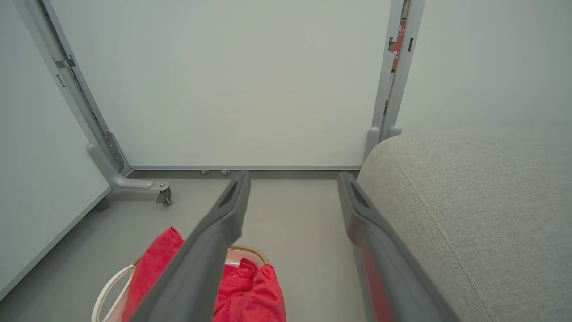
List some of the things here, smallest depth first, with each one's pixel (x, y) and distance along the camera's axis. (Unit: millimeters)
1. gray fabric sofa: [489, 222]; 248 mm
2. red cloth: [247, 292]; 351 mm
3. red cloth: [157, 257]; 447 mm
4. laundry basket: [235, 253]; 469 mm
5. white rolling partition board: [481, 65]; 610 mm
6. white rolling partition board: [246, 83]; 681 mm

